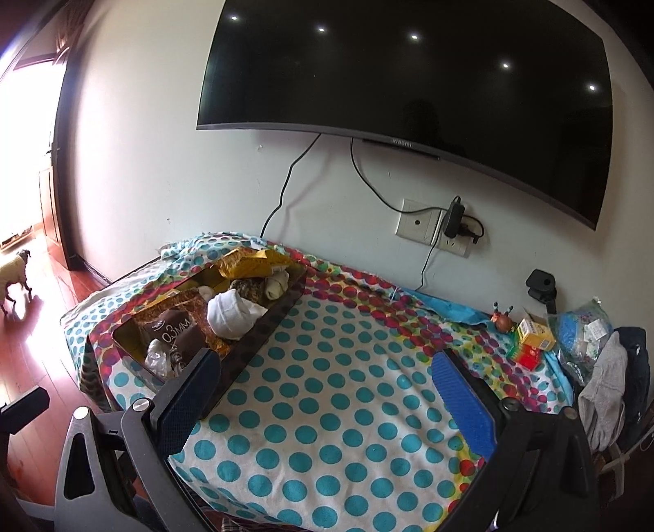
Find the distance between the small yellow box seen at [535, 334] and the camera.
14.5 inches
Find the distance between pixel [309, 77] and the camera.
14.1 inches
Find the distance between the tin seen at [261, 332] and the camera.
13.1 inches
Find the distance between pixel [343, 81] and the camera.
13.7 inches
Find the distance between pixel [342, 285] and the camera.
20.9 inches
